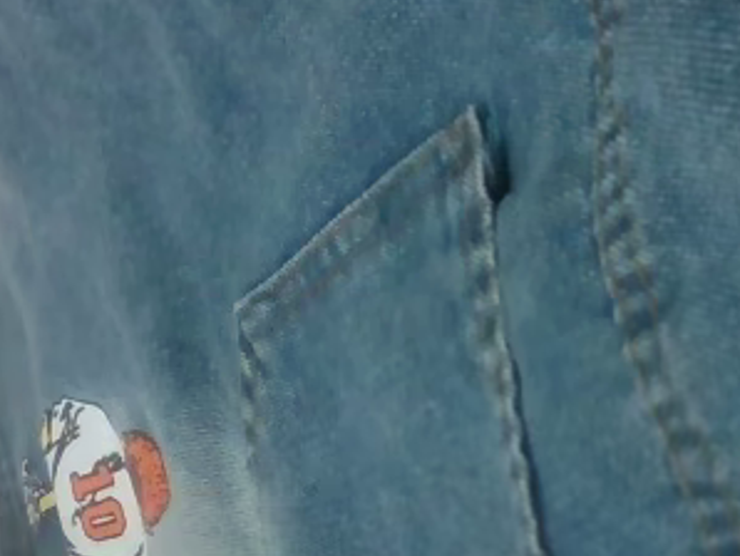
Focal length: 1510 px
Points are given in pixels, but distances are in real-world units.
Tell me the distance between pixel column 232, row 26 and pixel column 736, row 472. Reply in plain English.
About 120 millimeters apart.
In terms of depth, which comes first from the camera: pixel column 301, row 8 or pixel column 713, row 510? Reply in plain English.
It's pixel column 713, row 510.
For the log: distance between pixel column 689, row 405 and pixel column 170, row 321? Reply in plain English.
The distance is about 169 millimeters.
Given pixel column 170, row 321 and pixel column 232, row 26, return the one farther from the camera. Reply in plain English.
Pixel column 170, row 321 is further.
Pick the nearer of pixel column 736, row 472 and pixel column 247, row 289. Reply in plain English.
Pixel column 736, row 472 is closer to the camera.
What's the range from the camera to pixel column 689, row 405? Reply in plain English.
Estimated at 168 millimeters.
